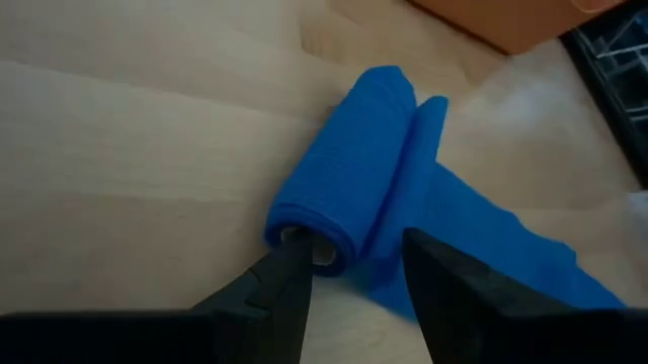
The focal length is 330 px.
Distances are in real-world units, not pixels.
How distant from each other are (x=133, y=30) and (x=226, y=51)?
0.038 m

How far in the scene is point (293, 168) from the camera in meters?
0.150

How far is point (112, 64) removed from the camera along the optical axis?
0.385 feet

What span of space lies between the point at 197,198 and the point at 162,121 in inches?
1.26

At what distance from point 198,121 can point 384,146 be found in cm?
7.6

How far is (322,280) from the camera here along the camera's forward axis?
0.137 metres

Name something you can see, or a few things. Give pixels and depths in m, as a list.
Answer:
- flat strip (476, 233): 0.205 m

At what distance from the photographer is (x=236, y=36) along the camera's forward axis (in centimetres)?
15.9

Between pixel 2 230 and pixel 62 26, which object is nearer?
pixel 2 230

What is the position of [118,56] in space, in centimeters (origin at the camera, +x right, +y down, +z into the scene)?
(-7.7, -4.8, 12.0)

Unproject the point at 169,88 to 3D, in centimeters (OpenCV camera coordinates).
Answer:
(-6.1, -3.8, 12.8)

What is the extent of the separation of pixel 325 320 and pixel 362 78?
0.112 m

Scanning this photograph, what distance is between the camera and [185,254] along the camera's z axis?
10.9cm

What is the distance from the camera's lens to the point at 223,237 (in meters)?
0.119

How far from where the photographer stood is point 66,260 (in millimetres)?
90

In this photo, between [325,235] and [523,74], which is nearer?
[325,235]

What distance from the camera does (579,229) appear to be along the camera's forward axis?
0.323 meters

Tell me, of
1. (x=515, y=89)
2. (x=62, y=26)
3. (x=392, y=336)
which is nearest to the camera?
(x=62, y=26)
